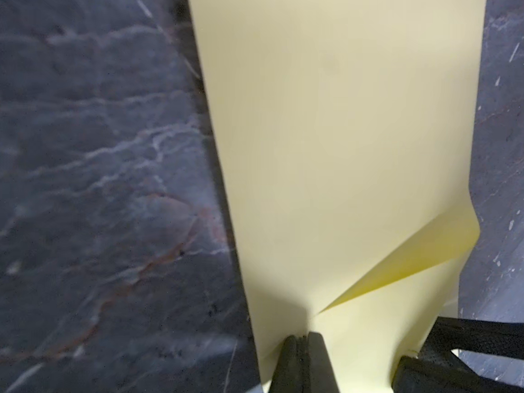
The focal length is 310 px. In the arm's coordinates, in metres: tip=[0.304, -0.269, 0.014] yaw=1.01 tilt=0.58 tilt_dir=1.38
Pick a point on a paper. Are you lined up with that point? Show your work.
Paper: at (339, 12)
Spot straight below the gripper: (294, 349)
Offset right in the picture ≈ 0.009 m
Offset up in the picture ≈ 0.091 m
Picture right, in the arm's axes = (cos(yaw), sin(yaw)) = (cos(1.01), sin(1.01)) = (0.532, 0.847)
Picture up, in the arm's axes = (-sin(yaw), cos(yaw)) = (-0.847, 0.532)
Move = offset right × picture right + offset up × picture up = 0.009 × (0.532, 0.847) + 0.091 × (-0.847, 0.532) = (-0.072, 0.056) m
New position = tip + move = (0.304, -0.269) + (-0.072, 0.056) = (0.232, -0.213) m
Distance to move = √((-0.072)² + 0.056²) = 0.091 m
Lined up (within 0.02 m)? 0.091 ≥ 0.02, so no
